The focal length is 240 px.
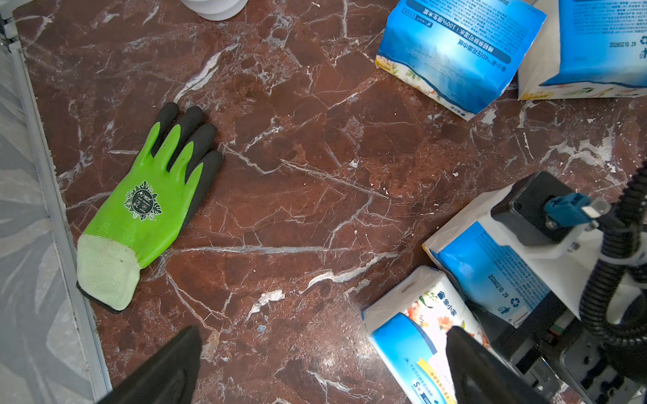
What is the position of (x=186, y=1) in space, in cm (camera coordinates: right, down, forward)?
(-16.3, -22.2, 28.9)

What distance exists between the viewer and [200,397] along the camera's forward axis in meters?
0.293

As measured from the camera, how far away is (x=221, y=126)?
12.33 inches

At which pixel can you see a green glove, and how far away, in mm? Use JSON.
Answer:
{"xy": [149, 209], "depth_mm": 293}

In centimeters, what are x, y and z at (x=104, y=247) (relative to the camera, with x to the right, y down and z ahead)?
(-25.8, 5.0, 28.8)

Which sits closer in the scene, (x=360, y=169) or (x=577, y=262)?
(x=577, y=262)

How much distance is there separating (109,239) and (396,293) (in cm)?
33.9

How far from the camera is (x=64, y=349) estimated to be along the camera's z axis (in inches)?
13.18

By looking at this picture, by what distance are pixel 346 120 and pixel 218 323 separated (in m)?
0.283

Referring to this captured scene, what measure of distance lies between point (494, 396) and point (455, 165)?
0.270 metres

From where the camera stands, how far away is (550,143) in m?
0.291

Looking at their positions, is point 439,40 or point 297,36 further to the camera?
point 297,36

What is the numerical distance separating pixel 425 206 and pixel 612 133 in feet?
0.776

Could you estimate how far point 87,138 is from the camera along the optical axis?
322 millimetres

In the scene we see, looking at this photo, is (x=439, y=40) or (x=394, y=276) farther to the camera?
(x=394, y=276)

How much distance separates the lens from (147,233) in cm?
29.4

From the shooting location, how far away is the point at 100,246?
28.7 cm

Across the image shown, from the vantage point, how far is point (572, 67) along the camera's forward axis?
228mm
